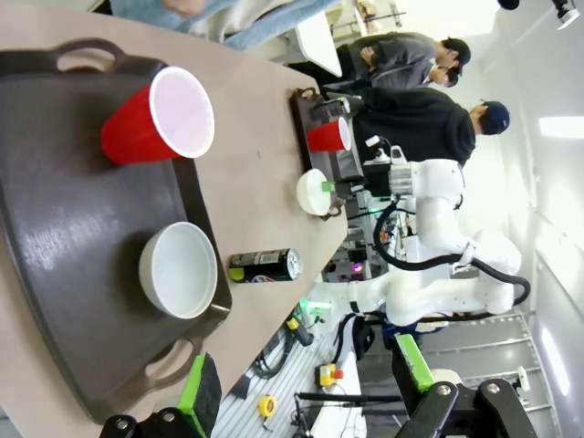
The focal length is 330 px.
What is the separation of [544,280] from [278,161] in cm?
363.2

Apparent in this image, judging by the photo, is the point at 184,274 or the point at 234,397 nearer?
the point at 184,274

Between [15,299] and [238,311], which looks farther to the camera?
[238,311]

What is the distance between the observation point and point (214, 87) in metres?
0.58

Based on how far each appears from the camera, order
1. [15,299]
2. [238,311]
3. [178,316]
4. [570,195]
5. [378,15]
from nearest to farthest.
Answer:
[15,299] → [178,316] → [238,311] → [570,195] → [378,15]

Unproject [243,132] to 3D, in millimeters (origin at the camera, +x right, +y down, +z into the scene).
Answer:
(-85, -191, 654)

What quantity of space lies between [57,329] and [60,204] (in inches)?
5.14

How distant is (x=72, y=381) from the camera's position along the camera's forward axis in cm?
27.1

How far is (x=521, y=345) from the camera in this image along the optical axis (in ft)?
9.63

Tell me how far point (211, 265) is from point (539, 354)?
12.884 feet

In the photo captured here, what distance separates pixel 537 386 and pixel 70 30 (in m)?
3.93

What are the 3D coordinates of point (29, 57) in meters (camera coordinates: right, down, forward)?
(-0.259, -0.171, 0.231)

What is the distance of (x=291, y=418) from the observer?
93.0 cm

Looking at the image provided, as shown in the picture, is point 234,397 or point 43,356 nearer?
point 43,356

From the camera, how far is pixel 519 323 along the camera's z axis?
3.21 m

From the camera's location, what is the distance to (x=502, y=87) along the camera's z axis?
3320 mm

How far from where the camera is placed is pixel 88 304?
31.5 centimetres

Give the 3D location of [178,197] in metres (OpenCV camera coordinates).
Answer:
(-0.153, -0.041, 0.458)

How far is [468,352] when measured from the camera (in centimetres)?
318.2

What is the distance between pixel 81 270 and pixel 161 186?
175 millimetres

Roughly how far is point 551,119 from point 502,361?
2613 millimetres

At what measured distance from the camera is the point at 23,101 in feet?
0.80

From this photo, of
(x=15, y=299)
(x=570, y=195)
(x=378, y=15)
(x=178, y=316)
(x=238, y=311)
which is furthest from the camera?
(x=378, y=15)
